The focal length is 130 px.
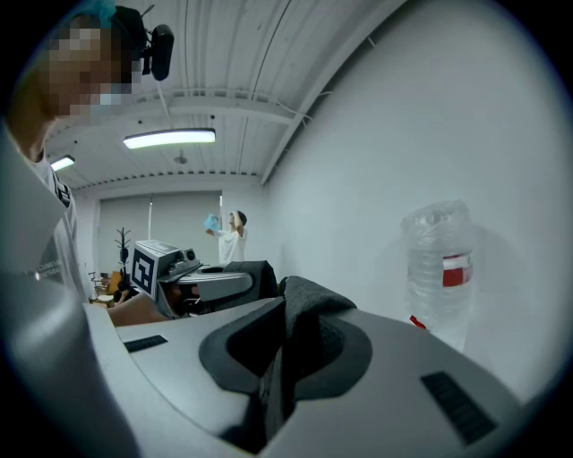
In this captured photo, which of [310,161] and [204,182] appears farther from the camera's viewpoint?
[204,182]

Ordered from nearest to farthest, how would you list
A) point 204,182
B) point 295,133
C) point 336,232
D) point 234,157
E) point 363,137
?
point 363,137
point 336,232
point 295,133
point 234,157
point 204,182

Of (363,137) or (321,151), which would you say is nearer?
(363,137)

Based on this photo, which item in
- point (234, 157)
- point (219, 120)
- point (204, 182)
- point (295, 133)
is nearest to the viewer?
point (219, 120)

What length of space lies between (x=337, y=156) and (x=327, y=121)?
0.467m

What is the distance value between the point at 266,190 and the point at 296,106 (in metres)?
2.083

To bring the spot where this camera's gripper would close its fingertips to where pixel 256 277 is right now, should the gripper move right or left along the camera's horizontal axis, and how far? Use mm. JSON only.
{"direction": "left", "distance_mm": 42}

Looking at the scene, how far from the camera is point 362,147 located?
0.816m

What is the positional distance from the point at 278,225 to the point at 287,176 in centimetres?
86.2

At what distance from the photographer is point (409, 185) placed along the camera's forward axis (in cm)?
56.2

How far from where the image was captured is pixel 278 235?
7.841 feet

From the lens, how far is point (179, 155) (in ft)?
5.757

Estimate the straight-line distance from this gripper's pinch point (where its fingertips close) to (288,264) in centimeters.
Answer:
198.2

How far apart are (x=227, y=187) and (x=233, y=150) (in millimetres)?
1020

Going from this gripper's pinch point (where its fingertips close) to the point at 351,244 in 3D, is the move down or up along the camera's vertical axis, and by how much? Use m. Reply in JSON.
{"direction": "down", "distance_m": 0.056}

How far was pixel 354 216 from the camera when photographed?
939 millimetres

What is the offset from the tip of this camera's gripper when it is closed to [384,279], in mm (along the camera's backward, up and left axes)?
(-609, -254, -597)

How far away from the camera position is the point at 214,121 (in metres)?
1.331

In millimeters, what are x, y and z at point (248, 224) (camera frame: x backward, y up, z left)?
(-2891, 121, 914)

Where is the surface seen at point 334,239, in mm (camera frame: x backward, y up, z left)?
(-1151, -78, -390)

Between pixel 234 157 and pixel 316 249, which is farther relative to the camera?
pixel 234 157

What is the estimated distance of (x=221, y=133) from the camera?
1.586m

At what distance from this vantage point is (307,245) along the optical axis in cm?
155.4

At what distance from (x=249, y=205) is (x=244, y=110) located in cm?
202.5

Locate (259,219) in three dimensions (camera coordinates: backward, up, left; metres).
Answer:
(-2.975, 0.244, 0.692)

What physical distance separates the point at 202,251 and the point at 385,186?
317.5 centimetres

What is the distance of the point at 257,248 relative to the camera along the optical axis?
2.860 metres
